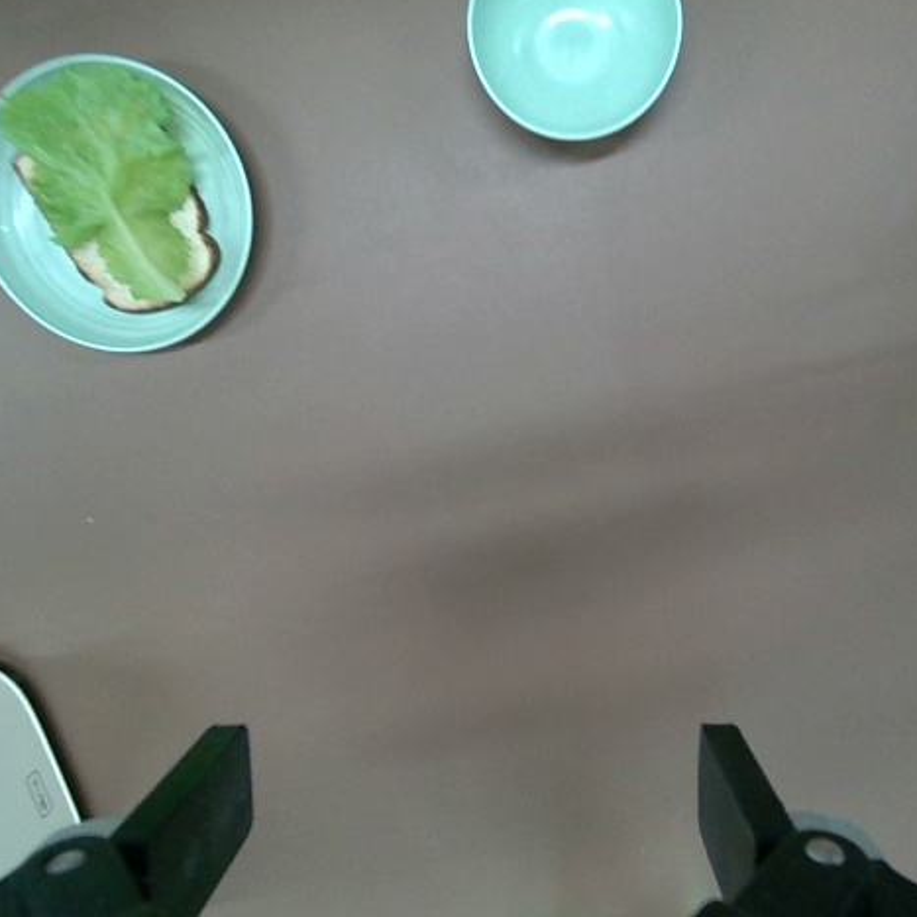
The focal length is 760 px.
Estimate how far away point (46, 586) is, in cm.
61.5
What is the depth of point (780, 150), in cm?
53.5
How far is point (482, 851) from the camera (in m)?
0.660
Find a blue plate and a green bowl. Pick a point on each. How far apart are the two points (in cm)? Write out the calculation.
Blue plate: pixel (32, 268), depth ≈ 54.9 cm
Green bowl: pixel (572, 52), depth ≈ 51.5 cm
Difference across the image ≈ 41.4 cm
Depth difference = 54.9 - 51.5 = 3.4 cm
Total distance = √(difference across the image² + depth difference²) = √(41.4² + 3.4²) = 41.5 cm
